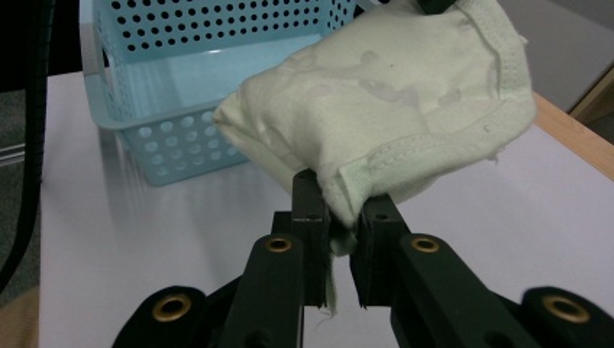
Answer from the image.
Q: The cloth near (384, 93) and pixel (555, 54): which is further from the camera? Tell me briefly.
A: I'd go with pixel (555, 54).
Q: How far apart, point to point, are pixel (371, 316) and the cloth near (384, 93)? Tell me briefly.
A: My estimate is 172 mm.
Q: Next: pixel (145, 290) or pixel (217, 94), which is closer to the camera? Tell me briefly.
A: pixel (145, 290)
Q: Work out how far pixel (96, 145) is from the camera's viewpoint. Tell me briefly.
A: Pixel (96, 145) sits about 300 mm away.
Q: Depth estimate for pixel (371, 316), please. Tell me briefly.
A: Estimated at 219 mm.
